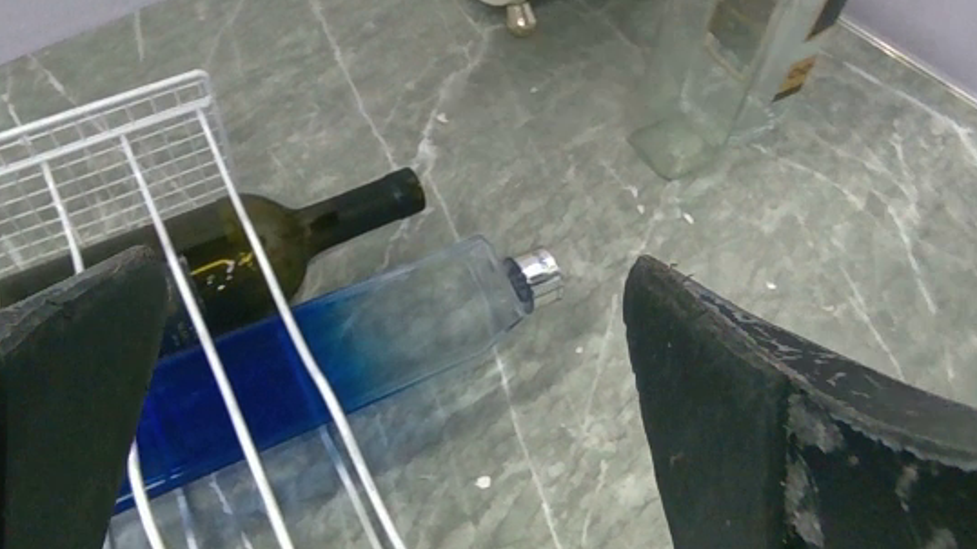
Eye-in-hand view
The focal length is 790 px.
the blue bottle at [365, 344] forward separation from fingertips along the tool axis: 0.101 meters
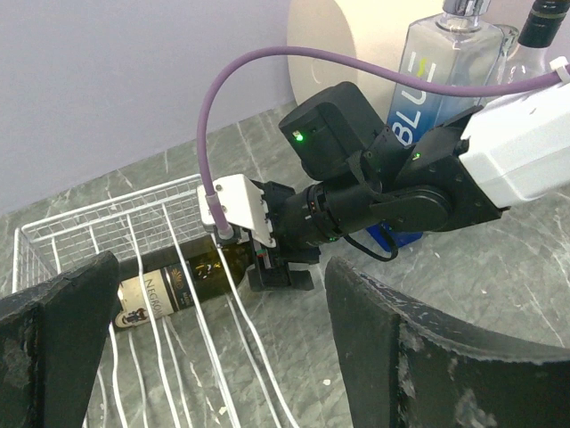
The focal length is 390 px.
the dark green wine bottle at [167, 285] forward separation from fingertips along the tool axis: 0.124 meters
